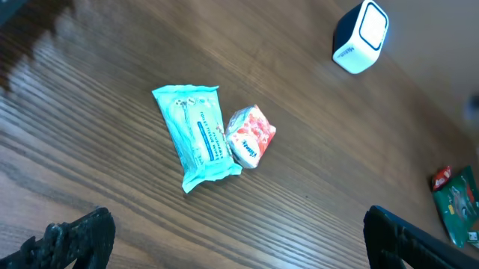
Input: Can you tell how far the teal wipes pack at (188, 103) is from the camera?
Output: 284 mm
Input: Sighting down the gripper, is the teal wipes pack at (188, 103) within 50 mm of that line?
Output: no
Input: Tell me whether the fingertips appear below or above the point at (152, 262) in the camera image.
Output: above
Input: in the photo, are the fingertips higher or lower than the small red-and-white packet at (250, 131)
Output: lower
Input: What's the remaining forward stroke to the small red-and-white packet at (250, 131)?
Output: 214 mm
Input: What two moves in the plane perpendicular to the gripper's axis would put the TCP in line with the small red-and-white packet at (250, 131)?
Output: 13 mm to the right, then 61 mm down
